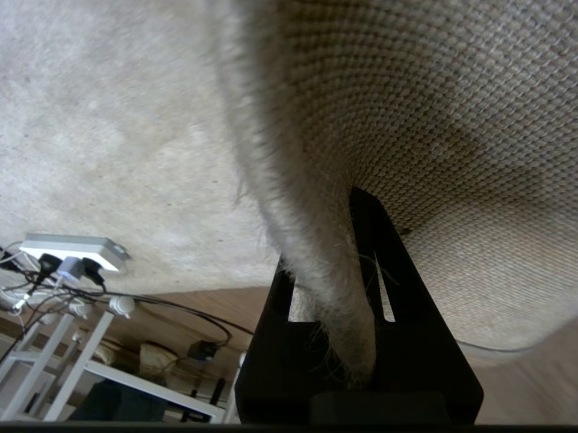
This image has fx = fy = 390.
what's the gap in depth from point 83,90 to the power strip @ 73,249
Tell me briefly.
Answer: By about 290 mm.
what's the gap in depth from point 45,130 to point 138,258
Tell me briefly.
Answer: By about 250 mm.
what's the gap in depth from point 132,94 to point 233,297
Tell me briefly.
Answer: By about 395 mm.
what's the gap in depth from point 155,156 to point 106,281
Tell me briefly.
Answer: By about 433 mm.
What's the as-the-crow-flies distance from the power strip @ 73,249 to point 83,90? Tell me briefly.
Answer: About 377 mm apart.
